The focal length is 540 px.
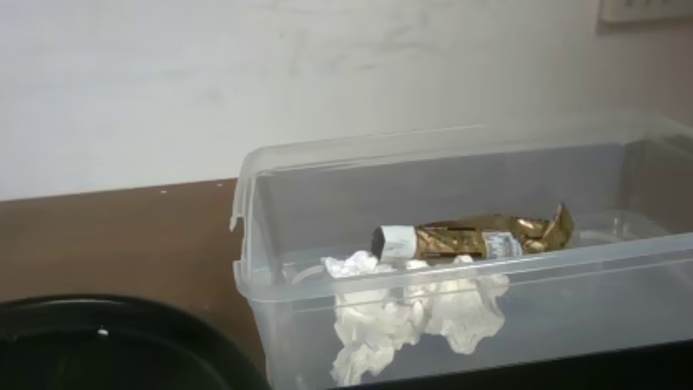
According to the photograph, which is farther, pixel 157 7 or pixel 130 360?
pixel 157 7

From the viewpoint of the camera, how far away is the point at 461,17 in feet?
1.903

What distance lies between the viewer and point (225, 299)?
0.417 metres

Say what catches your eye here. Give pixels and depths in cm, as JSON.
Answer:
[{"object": "tub", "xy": [481, 143], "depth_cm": 43.3}, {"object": "tray", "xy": [564, 384], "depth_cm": 28.1}]

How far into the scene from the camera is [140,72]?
0.572m

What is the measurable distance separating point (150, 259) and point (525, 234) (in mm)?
322

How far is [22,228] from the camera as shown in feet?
1.809

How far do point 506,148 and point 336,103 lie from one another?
232 millimetres

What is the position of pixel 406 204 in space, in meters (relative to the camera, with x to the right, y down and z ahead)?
(0.048, 0.008, 0.433)

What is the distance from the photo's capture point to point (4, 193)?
613 millimetres

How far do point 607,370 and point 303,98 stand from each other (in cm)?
41.9

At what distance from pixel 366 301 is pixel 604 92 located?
0.507 m

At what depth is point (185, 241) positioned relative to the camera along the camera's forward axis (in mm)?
507

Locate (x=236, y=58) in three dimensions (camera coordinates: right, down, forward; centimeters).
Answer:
(-11.6, -14.3, 57.6)

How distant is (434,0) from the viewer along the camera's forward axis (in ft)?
1.870

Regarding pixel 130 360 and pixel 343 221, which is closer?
pixel 130 360

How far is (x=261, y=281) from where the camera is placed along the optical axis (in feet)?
0.915

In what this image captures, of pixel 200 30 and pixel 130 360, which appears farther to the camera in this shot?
pixel 200 30
